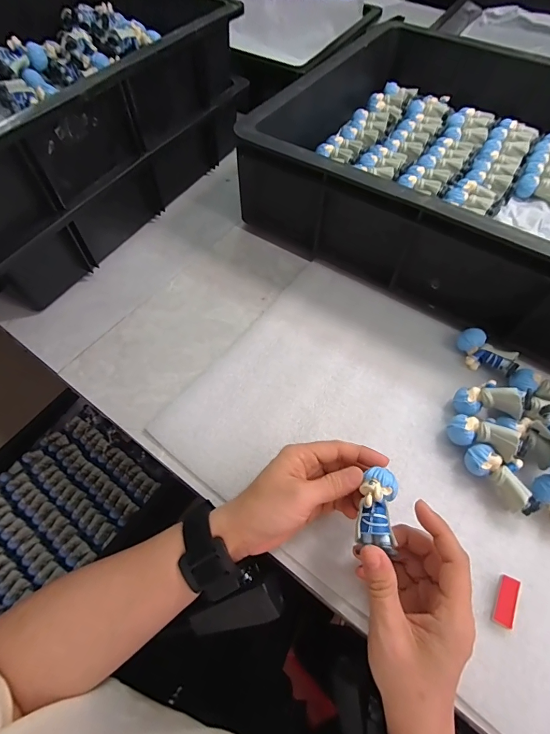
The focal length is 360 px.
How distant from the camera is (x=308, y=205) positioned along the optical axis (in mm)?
398

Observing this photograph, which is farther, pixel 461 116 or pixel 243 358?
pixel 461 116

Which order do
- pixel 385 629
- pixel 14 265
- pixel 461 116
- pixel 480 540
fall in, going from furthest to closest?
pixel 461 116 > pixel 14 265 > pixel 480 540 > pixel 385 629

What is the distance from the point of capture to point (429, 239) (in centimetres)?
37.7

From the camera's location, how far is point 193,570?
25.9 cm

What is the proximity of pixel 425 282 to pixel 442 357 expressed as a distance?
0.283 ft

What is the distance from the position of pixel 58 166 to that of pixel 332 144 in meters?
0.345

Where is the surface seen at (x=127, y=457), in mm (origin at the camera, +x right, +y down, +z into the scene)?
(-372, 227, 906)

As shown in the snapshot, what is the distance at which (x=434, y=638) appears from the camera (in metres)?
0.218

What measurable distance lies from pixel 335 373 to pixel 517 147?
431 millimetres

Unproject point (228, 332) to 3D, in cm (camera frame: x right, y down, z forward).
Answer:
(-5.3, -3.9, 40.9)

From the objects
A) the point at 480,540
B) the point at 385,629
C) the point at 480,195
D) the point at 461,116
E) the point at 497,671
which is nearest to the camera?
the point at 385,629

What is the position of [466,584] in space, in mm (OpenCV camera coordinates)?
(120, 137, 226)

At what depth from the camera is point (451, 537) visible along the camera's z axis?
9.42 inches

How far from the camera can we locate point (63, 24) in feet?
1.719

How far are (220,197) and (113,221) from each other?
16.6 cm

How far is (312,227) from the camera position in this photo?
0.413 m

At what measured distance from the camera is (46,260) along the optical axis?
384 mm

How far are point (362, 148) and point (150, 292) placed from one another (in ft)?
1.143

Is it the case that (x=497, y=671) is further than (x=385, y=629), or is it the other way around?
(x=497, y=671)

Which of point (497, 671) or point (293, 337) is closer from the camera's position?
point (497, 671)

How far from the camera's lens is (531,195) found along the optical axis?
0.475 m

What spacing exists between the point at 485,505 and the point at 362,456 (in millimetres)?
127
